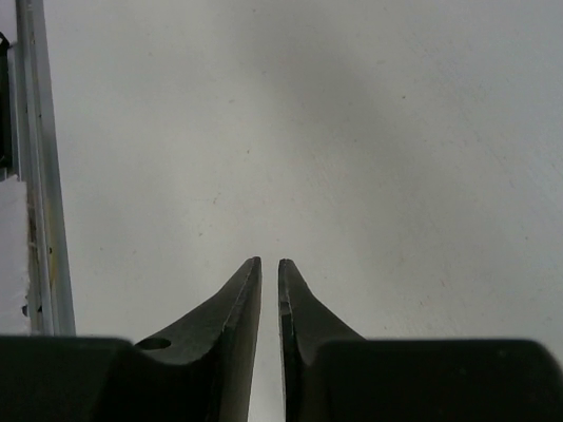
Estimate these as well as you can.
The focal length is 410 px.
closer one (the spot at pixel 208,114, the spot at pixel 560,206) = the spot at pixel 560,206
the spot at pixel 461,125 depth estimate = 13.5 in
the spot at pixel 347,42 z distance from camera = 16.4 in
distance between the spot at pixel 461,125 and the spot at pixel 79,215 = 14.5 in
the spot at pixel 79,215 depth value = 16.4 in
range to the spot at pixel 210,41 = 18.6 in
